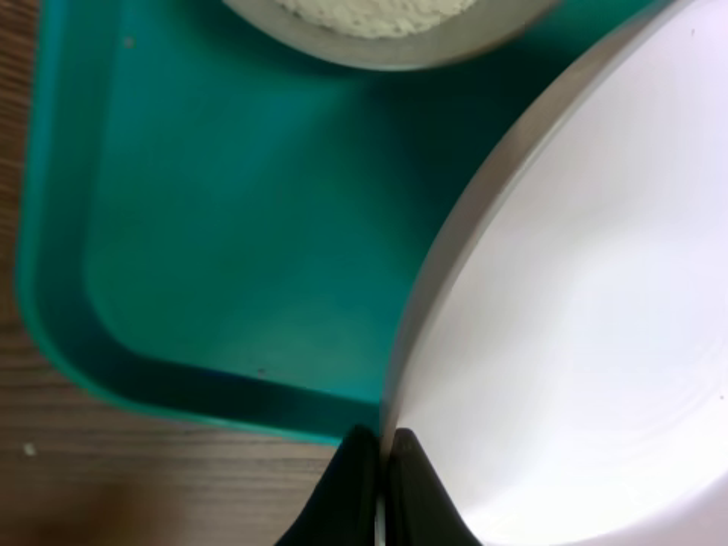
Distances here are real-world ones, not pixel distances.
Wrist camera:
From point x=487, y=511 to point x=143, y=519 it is 6.7 inches.
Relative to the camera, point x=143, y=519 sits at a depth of 8.8 inches.
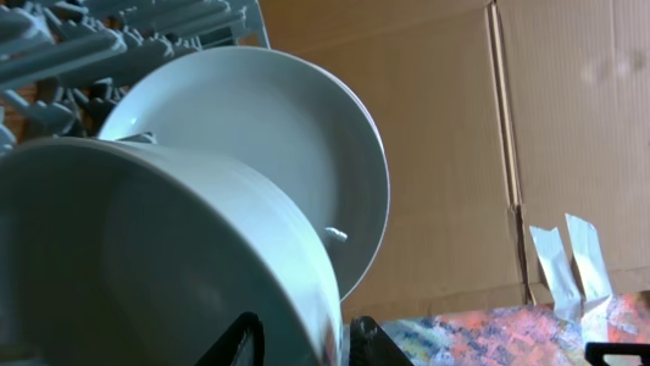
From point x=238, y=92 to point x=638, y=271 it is 35.5 inches.
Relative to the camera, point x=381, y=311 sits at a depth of 35.5 inches.
